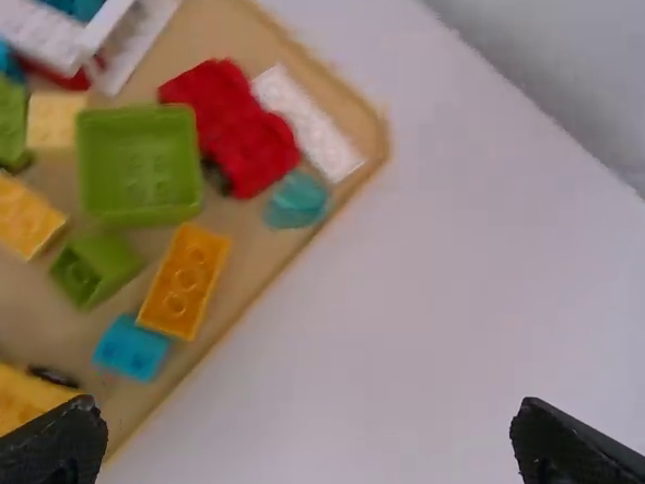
The green open box seen at (x=140, y=164): lateral and vertical shift needed to align the TCP (mm)? Answer in JSON. Count right and down as positive. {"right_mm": -98, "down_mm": -16}
The white plate seen at (x=308, y=122): lateral and vertical shift needed to align the TCP (mm)? Answer in JSON. Positive means right and down. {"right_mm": 2, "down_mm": -31}
Check which is nearer my gripper tips — the smaller yellow brick seen at (x=14, y=213) or the blue brick seen at (x=132, y=347). Answer in JSON. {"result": "blue brick"}
Please say distance from gripper finger tip until the orange-yellow brick seen at (x=183, y=282). Give it in mm. Answer in JSON. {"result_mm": 171}
